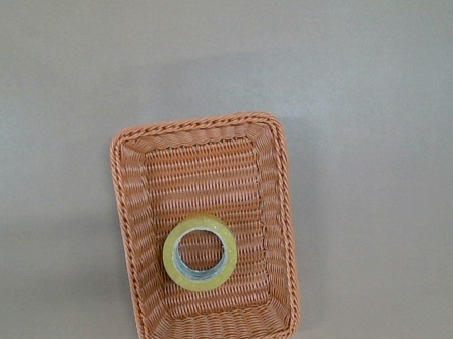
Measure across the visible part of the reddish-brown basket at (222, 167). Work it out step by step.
Physical span ≈ 24.4 cm
Edges: (124, 244), (292, 223)
Span in pixels = √((292 - 124)² + (244 - 223)²) = 169 px
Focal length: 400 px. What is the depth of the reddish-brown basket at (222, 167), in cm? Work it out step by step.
Depth = focal length × physical span / span in pixels = 400 × 24.4 / 169 = 57.8 cm
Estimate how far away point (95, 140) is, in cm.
59.8
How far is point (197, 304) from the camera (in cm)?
64.2
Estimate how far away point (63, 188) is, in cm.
60.9
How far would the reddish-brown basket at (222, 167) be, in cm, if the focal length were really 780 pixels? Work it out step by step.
Depth = focal length × physical span / span in pixels = 780 × 24.4 / 169 = 112.6 cm
